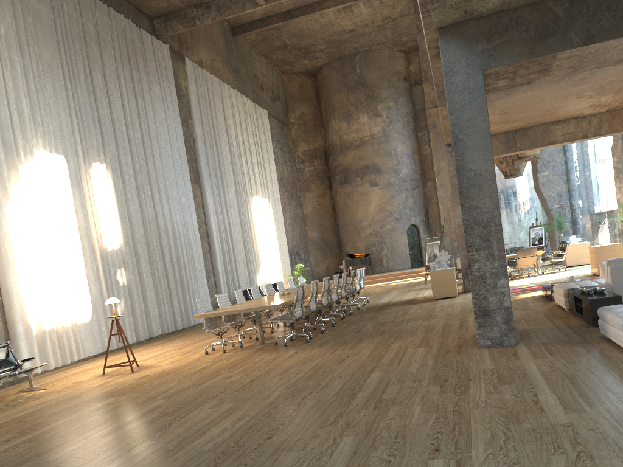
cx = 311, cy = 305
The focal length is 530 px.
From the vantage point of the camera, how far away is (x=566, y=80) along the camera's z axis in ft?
30.8

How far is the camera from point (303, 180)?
2892 centimetres

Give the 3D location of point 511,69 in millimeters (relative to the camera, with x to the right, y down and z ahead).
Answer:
(2372, -2803, 6327)

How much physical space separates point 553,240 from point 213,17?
13.7m

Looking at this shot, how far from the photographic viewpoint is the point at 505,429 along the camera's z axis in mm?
3705

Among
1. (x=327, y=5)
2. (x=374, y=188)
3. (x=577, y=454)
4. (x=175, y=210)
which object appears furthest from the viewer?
(x=374, y=188)

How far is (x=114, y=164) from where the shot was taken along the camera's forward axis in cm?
1320

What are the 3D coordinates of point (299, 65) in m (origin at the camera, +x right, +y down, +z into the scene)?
(-0.64, -12.41, 27.65)

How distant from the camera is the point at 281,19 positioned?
2164 centimetres

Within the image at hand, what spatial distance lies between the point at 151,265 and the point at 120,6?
717 centimetres

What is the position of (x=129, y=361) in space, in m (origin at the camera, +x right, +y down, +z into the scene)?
(-3.03, 0.93, 8.92)

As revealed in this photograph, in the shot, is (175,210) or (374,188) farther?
(374,188)

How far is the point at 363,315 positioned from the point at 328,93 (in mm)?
19579

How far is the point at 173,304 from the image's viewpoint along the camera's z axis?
15.0 metres

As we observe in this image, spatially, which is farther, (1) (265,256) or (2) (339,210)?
(2) (339,210)

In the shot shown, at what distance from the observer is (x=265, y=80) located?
2567 centimetres

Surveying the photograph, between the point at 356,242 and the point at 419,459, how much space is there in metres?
25.5

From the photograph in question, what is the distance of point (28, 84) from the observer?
1080 cm

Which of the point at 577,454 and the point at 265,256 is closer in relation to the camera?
the point at 577,454

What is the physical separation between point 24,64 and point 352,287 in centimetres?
878

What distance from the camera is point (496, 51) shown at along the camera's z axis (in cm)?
615

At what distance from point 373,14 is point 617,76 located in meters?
16.1

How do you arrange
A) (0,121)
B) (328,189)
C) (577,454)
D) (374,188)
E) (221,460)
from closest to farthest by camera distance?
1. (577,454)
2. (221,460)
3. (0,121)
4. (374,188)
5. (328,189)
